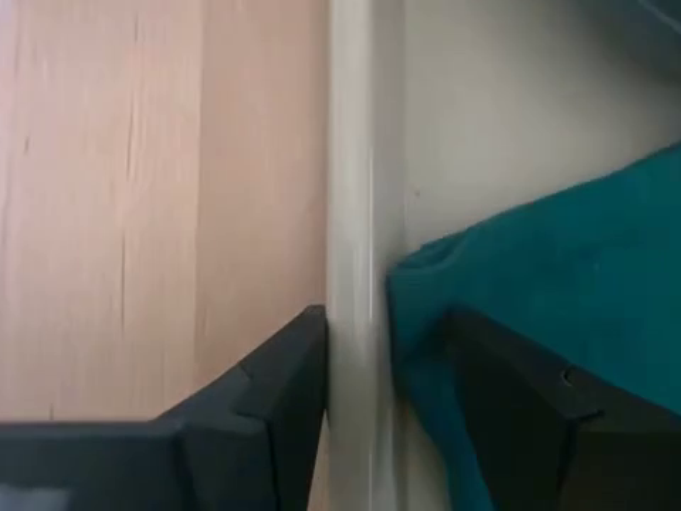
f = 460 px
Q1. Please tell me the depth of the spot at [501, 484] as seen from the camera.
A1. Depth: 7.8 centimetres.

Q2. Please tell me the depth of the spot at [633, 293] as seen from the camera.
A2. Depth: 11.3 centimetres.

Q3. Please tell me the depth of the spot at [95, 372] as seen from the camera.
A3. Depth: 11.3 centimetres.

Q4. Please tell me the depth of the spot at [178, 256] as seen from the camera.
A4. Depth: 11.8 centimetres.

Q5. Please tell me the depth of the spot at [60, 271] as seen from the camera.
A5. Depth: 11.5 centimetres.

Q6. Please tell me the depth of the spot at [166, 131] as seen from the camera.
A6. Depth: 12.0 centimetres.

